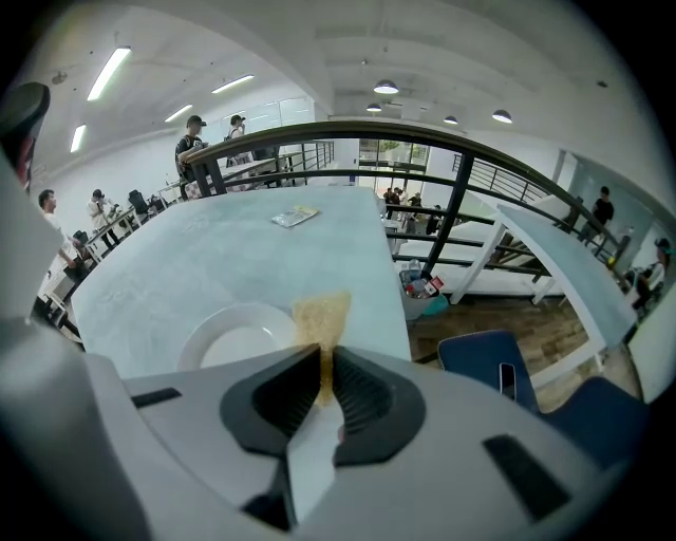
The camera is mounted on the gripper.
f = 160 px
For this photo, is the spot at pixel (365, 264) or the spot at pixel (277, 329) closer to the camera? Use a full sentence.
Answer: Of the two, the spot at pixel (365, 264) and the spot at pixel (277, 329), the one nearest the camera is the spot at pixel (277, 329).
For this photo, is the spot at pixel (244, 192) or the spot at pixel (343, 212) closer to the camera? Use a full sentence.
Answer: Of the two, the spot at pixel (244, 192) and the spot at pixel (343, 212), the one nearest the camera is the spot at pixel (343, 212).
For this photo, is the spot at pixel (244, 343) or the spot at pixel (228, 146) closer to the camera? Use a full sentence.
Answer: Of the two, the spot at pixel (244, 343) and the spot at pixel (228, 146), the one nearest the camera is the spot at pixel (244, 343).
